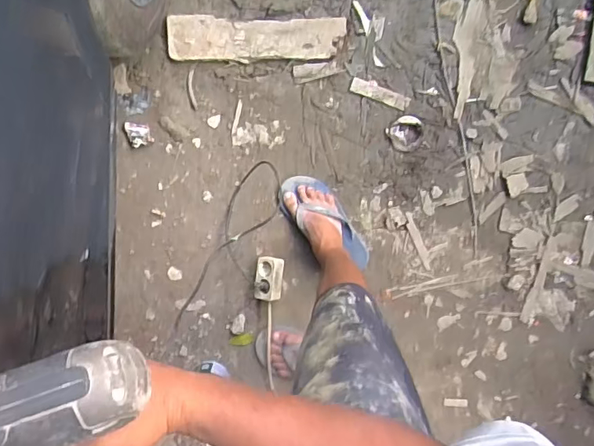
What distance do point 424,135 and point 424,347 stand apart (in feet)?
1.853

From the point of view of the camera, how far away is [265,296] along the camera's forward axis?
1208 mm

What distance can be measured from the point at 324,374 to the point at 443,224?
0.788 m

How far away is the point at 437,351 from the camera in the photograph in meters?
1.358

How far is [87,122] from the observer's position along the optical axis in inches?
27.75

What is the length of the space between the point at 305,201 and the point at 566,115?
0.683 metres

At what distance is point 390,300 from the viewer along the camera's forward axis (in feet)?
4.285

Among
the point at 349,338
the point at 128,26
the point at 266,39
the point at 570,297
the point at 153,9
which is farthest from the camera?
the point at 570,297

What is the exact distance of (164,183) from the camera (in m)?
1.242

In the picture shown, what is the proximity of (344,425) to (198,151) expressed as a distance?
0.956m

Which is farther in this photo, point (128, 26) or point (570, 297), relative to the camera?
point (570, 297)

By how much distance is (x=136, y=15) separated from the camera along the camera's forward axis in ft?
3.101

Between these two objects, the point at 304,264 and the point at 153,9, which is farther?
the point at 304,264

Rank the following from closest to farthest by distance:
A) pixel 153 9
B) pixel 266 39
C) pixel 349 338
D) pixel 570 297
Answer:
1. pixel 349 338
2. pixel 153 9
3. pixel 266 39
4. pixel 570 297

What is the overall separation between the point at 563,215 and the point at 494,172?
0.713 feet

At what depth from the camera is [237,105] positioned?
1221 millimetres

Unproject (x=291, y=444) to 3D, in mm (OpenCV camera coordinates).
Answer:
(-4, 170, 381)

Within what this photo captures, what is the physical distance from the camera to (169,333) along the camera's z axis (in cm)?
128.1

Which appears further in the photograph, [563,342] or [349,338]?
[563,342]

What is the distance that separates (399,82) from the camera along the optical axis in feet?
4.037

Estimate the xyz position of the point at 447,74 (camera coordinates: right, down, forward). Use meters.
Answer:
(0.371, -0.366, 1.234)

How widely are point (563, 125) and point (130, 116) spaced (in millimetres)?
1076

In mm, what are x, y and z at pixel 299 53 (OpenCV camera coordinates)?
(6, -408, 1203)
